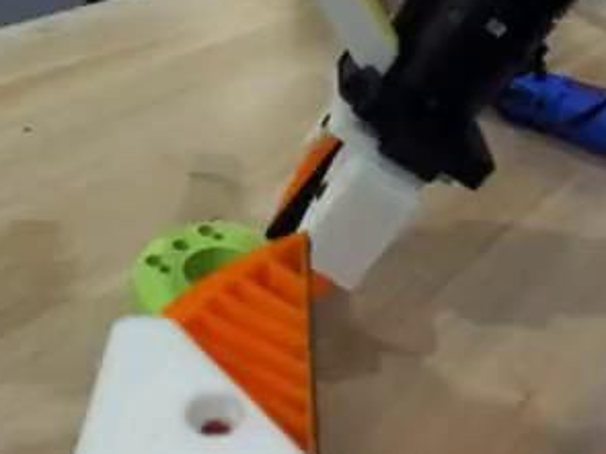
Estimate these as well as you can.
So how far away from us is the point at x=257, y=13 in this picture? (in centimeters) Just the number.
73.8
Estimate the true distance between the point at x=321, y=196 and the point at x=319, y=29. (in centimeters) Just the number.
42.5
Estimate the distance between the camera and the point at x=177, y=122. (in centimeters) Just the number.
55.8
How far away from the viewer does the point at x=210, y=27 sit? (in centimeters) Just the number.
69.9
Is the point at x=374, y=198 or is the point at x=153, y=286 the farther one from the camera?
point at x=153, y=286
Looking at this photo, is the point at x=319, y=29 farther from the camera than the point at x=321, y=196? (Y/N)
Y
